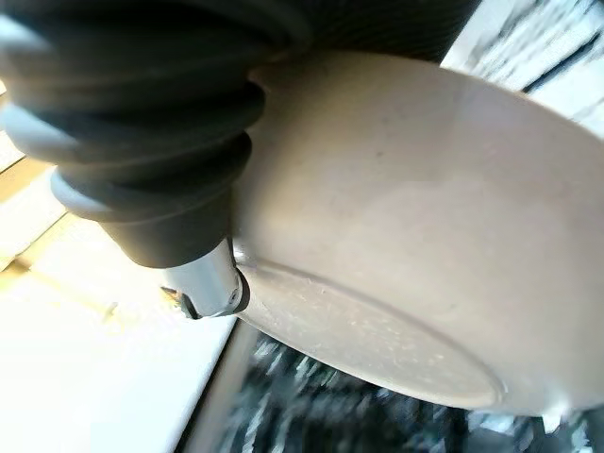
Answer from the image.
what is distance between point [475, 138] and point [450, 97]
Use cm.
approx. 1.0 cm
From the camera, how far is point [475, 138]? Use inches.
approx. 2.6 in
